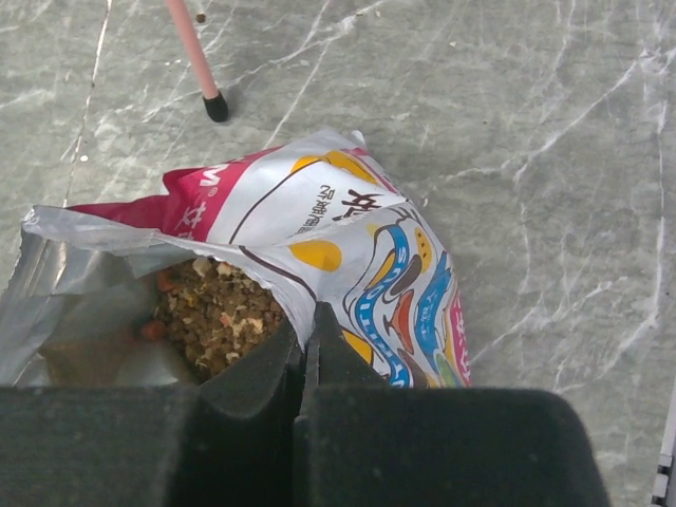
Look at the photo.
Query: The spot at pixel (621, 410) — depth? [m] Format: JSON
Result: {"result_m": 0.428}
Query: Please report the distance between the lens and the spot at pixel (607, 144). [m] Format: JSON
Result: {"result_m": 0.432}
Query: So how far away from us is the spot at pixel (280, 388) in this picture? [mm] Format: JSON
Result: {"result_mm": 78}
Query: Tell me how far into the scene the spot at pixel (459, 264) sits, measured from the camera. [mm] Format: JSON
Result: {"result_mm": 431}
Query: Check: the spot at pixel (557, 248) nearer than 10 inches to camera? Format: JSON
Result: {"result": false}
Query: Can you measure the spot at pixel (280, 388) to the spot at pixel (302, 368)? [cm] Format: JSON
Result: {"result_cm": 1.5}
